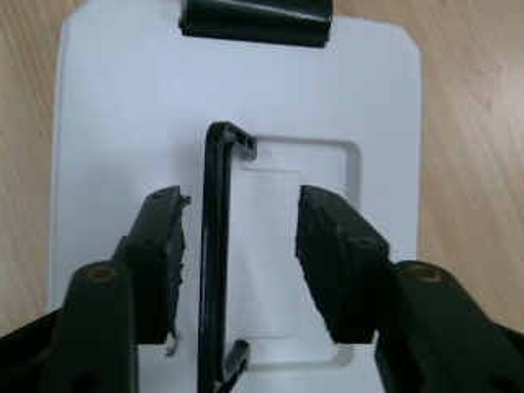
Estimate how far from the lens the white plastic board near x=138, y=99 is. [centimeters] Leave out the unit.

15.9

